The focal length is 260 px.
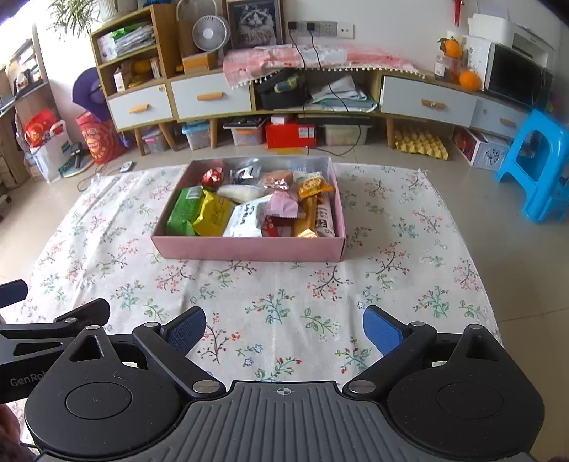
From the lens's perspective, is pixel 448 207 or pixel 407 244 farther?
pixel 448 207

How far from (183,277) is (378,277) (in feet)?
0.82

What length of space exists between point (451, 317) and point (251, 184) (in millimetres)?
352

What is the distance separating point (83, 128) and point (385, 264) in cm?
167.9

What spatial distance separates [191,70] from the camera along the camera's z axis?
91.3 centimetres

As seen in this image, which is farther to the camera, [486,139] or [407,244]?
[486,139]

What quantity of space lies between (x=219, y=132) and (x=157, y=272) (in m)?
1.07

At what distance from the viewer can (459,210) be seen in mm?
862

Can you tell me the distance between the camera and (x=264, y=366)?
0.25 metres

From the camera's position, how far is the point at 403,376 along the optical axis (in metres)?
0.06

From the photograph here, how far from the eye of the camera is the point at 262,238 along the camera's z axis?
0.31 m

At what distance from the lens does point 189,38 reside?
34.49 inches

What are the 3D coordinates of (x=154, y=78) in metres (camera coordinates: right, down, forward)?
(-0.656, -0.839, 1.017)

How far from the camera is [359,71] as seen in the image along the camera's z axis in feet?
3.20

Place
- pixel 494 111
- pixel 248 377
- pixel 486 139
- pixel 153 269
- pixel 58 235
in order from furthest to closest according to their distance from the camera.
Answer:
pixel 486 139 > pixel 494 111 > pixel 58 235 > pixel 153 269 > pixel 248 377

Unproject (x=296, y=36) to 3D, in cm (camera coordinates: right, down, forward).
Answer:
(5.1, -98.0, 96.3)

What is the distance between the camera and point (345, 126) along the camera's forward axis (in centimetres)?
108.6

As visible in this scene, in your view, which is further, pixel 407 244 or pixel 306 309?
pixel 407 244

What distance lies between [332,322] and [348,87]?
1.05m

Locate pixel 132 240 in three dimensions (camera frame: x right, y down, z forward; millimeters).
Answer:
(-244, -8, 377)

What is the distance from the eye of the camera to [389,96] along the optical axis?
2.967 ft

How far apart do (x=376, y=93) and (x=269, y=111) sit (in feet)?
1.54

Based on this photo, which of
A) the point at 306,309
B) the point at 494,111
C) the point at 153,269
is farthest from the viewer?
the point at 494,111
